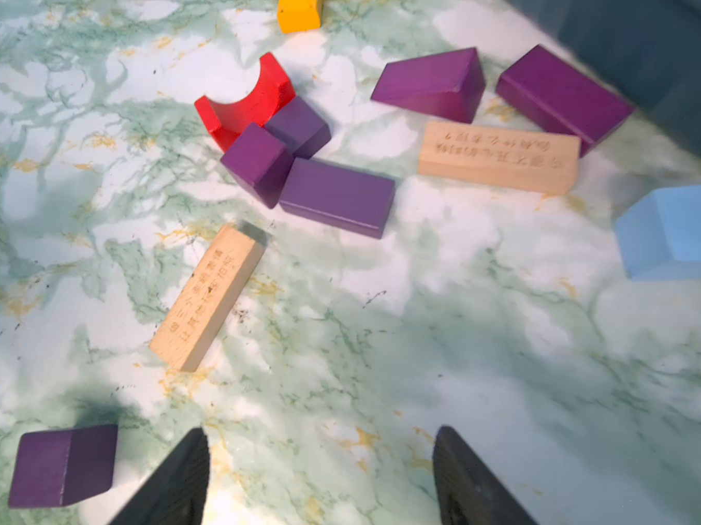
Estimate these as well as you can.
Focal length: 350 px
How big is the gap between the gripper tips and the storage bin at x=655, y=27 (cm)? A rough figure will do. 21 centimetres
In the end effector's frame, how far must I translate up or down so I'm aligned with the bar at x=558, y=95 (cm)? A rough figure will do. 7 centimetres up
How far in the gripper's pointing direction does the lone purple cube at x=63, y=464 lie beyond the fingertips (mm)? 41 millimetres
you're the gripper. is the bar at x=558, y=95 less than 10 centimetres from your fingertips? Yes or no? no
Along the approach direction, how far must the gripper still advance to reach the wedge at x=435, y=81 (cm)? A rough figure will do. 16 centimetres
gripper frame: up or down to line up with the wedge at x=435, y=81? up
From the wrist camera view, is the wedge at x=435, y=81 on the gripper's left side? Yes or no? no
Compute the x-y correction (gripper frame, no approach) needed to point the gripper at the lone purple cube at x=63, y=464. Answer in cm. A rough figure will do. 12 centimetres to the left and 7 centimetres down
